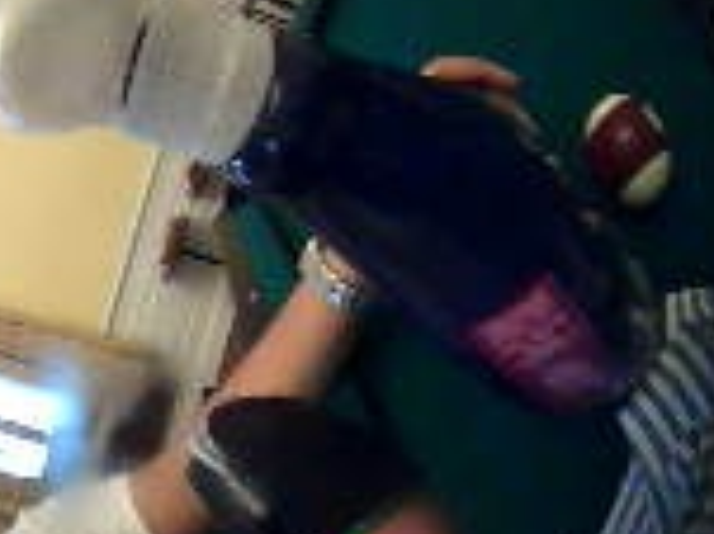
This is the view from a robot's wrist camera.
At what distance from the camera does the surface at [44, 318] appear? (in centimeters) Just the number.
175

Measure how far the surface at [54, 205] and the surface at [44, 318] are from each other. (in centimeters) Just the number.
79

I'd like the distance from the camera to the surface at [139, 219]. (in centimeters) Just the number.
211

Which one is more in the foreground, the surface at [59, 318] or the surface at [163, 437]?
surface at [59, 318]

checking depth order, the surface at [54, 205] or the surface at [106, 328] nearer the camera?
surface at [54, 205]

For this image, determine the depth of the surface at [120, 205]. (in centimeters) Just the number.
203

